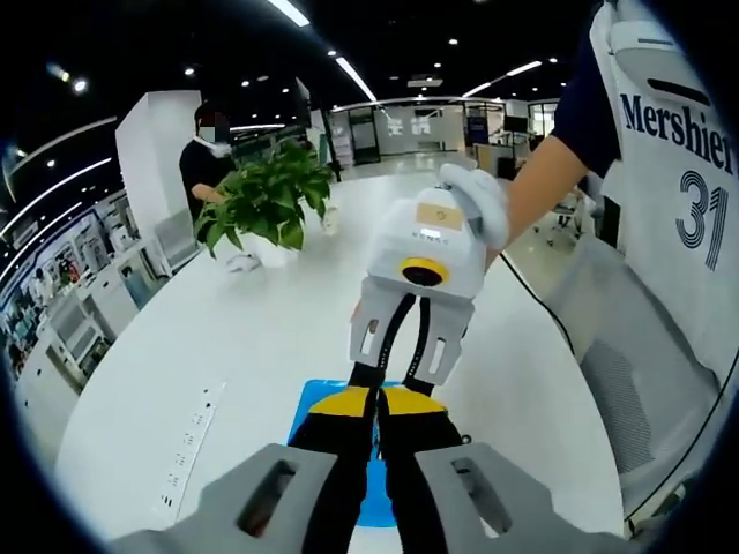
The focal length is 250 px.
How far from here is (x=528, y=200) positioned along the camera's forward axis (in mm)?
233

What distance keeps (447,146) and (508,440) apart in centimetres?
676.1

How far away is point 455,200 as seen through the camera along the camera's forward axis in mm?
135

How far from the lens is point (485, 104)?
4682mm

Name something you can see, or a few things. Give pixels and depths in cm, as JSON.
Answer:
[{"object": "potted plant", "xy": [266, 202], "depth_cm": 50.7}]

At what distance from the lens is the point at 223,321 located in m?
0.487

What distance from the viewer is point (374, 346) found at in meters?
0.170

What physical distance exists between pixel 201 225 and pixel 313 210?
66.7 centimetres

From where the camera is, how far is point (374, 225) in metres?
0.832

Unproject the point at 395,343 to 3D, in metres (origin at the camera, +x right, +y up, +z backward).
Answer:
(0.033, -0.103, -0.386)

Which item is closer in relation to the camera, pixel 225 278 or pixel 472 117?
pixel 225 278

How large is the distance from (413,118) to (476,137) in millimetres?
1714

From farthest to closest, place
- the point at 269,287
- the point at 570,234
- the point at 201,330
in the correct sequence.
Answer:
the point at 570,234
the point at 269,287
the point at 201,330

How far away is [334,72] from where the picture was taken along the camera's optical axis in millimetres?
3555

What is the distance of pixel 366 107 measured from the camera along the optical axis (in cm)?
530.2

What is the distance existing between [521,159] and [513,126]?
79.3cm

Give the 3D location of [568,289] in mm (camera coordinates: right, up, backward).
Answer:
(363, -18, -352)

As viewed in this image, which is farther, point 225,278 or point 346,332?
point 225,278
